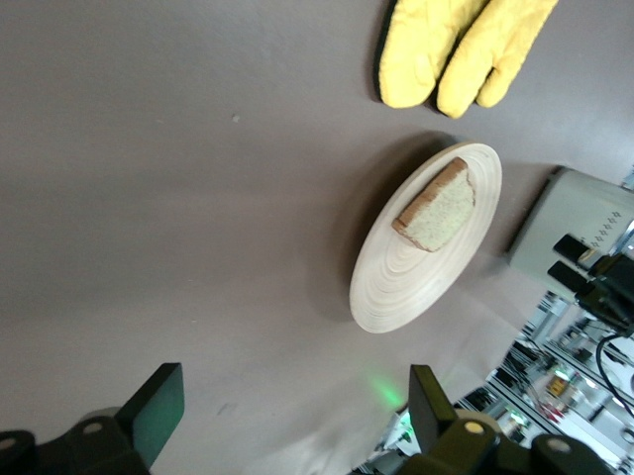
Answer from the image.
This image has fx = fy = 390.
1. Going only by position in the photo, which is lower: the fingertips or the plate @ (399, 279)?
The fingertips
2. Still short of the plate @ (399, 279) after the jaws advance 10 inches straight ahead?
Yes
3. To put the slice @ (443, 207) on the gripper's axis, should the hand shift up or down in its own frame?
Up
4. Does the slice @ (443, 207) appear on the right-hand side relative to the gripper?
Yes
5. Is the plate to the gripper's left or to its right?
Right
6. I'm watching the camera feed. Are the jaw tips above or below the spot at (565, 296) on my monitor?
Below
